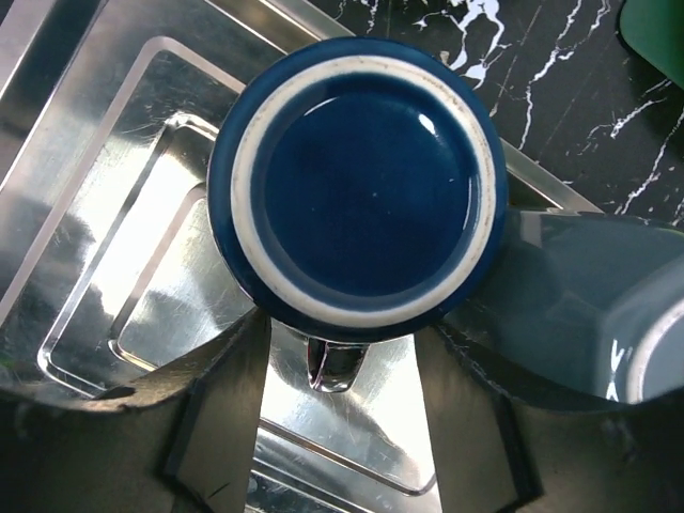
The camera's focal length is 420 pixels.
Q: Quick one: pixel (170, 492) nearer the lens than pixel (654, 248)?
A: yep
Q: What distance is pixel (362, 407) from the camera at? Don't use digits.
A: twenty-one centimetres
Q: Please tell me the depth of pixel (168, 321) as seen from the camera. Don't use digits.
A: nineteen centimetres
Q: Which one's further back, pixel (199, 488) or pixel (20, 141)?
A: pixel (20, 141)
